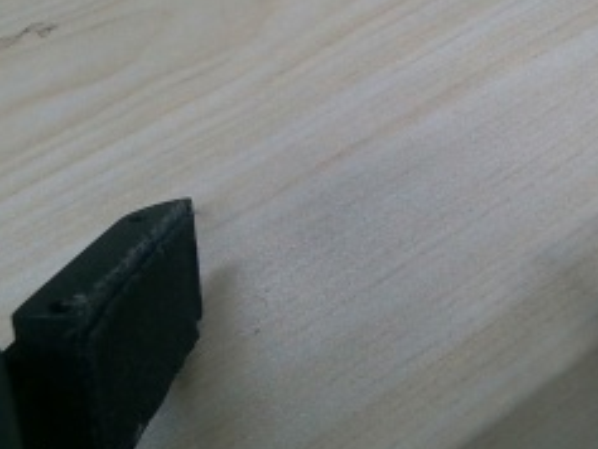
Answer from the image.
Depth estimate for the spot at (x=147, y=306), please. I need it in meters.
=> Roughly 0.09 m.
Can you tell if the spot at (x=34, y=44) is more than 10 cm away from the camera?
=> yes
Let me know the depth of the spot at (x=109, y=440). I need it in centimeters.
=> The camera is 8 cm from the spot at (x=109, y=440).
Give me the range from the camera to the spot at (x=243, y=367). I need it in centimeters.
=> About 13 cm.
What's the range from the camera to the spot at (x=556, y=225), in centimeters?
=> It's 13 cm away.
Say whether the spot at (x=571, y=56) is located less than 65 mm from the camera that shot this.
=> no
